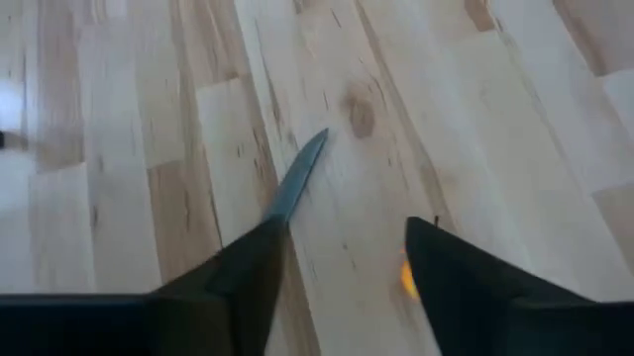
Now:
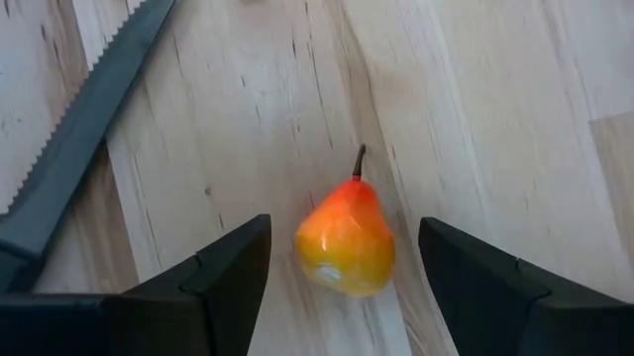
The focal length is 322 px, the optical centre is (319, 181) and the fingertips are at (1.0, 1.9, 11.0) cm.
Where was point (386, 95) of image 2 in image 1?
[448, 186]
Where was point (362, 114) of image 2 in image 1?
[433, 197]
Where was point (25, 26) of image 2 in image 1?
[247, 161]
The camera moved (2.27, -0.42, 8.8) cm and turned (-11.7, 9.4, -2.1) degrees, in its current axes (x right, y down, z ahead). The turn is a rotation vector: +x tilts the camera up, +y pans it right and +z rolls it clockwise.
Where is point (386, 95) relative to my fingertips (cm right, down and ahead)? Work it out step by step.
In image 1: (448, 186)
Lens distortion: small
With the camera's turn undone = (448, 186) rotated by (11.7, -9.4, 2.1) degrees = (392, 124)
Parallax in y = 124 - 95 = 29 px
Pixels from centre = 124 - 181 = -57 px
Depth = (focal length · move down - pixels from centre · move ahead) / parallax = (322 · (-0.42) - (-57) · 8.8) / 29 = (-135.24 - (-501.6)) / 29 = 366.36 / 29 = 12.6 cm
Right of the camera = (x - centre x) · depth / focal length = (386 - 319) · 12.6 / 322 = 2.6 cm
Down from the camera = (y - centre y) · depth / focal length = (95 - 181) · 12.6 / 322 = -3.4 cm
From the fingertips = (right, down, depth) - fingertips = (2.6, -3.4, 12.6) - (1.0, 1.9, 11.0) = (1.6, -5.3, 1.6) cm
If I closed now, would that point be between the fingertips? no
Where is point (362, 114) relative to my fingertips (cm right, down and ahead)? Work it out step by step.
In image 1: (433, 197)
Lens distortion: small
With the camera's turn undone = (433, 197) rotated by (11.7, -9.4, 2.1) degrees = (378, 135)
Parallax in y = 135 - 114 = 21 px
Pixels from centre = 135 - 181 = -46 px
Depth = (focal length · move down - pixels from centre · move ahead) / parallax = (322 · (-0.42) - (-46) · 8.8) / 21 = (-135.24 - (-404.8)) / 21 = 269.56 / 21 = 12.8 cm
Right of the camera = (x - centre x) · depth / focal length = (362 - 319) · 12.8 / 322 = 1.7 cm
Down from the camera = (y - centre y) · depth / focal length = (114 - 181) · 12.8 / 322 = -2.7 cm
From the fingertips = (right, down, depth) - fingertips = (1.7, -2.7, 12.8) - (1.0, 1.9, 11.0) = (0.7, -4.6, 1.8) cm
If I closed now, would that point be between the fingertips? no
